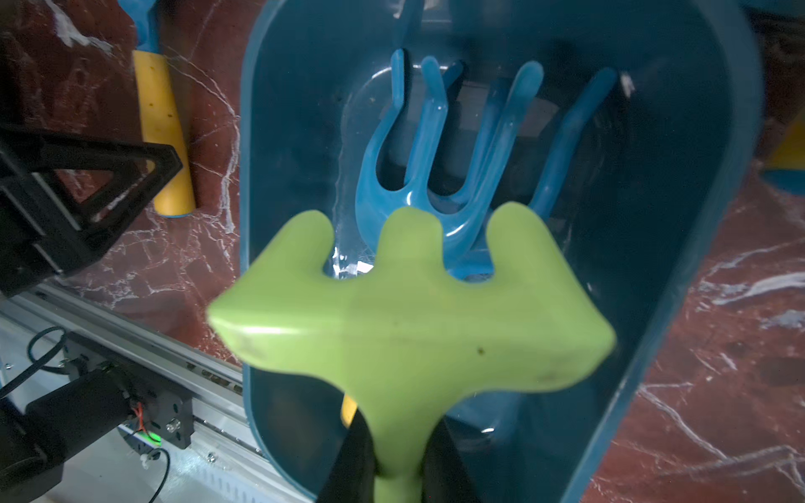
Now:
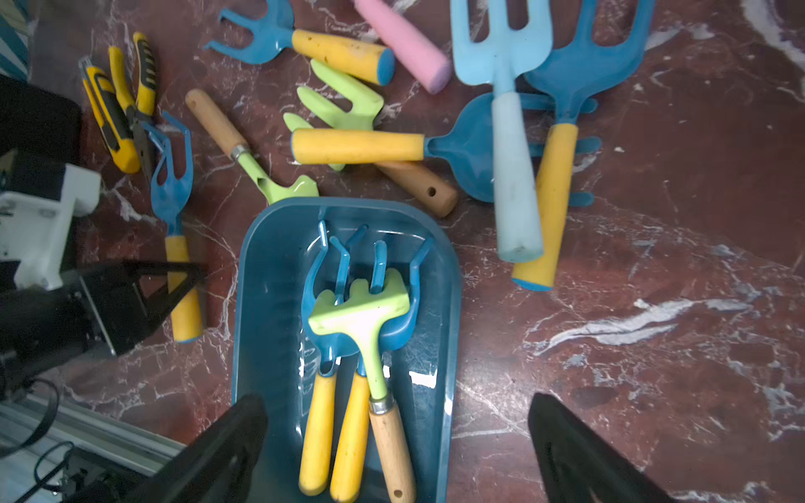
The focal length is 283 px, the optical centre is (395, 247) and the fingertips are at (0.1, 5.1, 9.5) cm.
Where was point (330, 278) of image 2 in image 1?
[397, 157]
